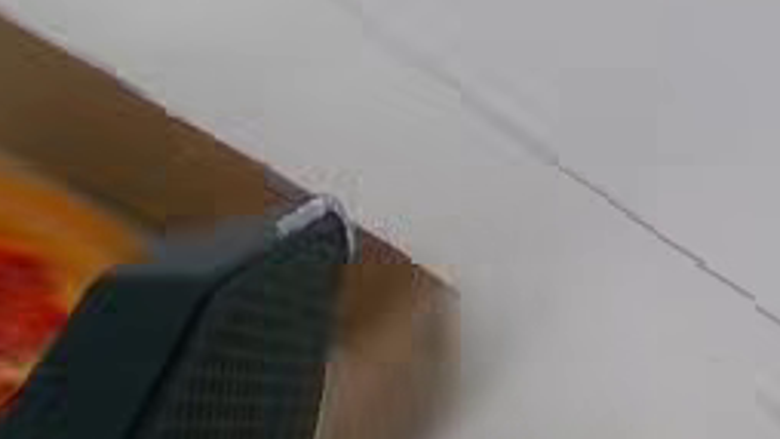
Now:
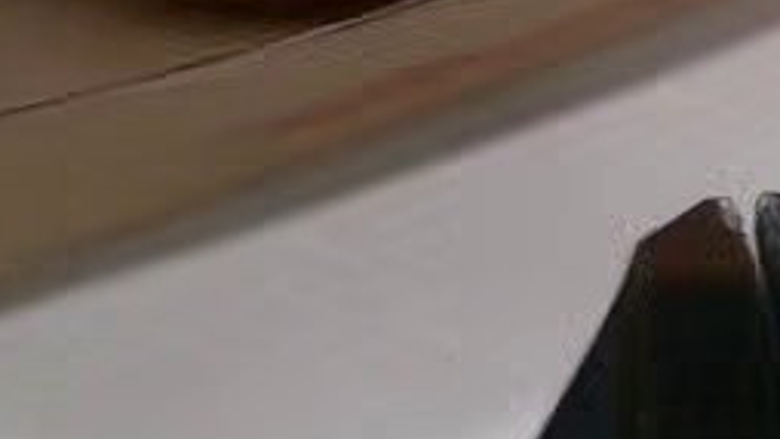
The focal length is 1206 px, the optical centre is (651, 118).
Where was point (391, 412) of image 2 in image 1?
out of view
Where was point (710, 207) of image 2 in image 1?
on the gripper
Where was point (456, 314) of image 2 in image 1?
out of view
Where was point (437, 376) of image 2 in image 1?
out of view
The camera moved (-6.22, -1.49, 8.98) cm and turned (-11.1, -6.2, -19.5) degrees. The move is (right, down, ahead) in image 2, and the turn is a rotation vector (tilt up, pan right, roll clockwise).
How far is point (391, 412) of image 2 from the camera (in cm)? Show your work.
Same point in image 1: out of view, so can't triangulate
Estimated depth ≈ 17.3 cm
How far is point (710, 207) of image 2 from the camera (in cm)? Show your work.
Same point in image 1: it moves with the camera, so can't triangulate
Estimated depth ≈ 8.8 cm
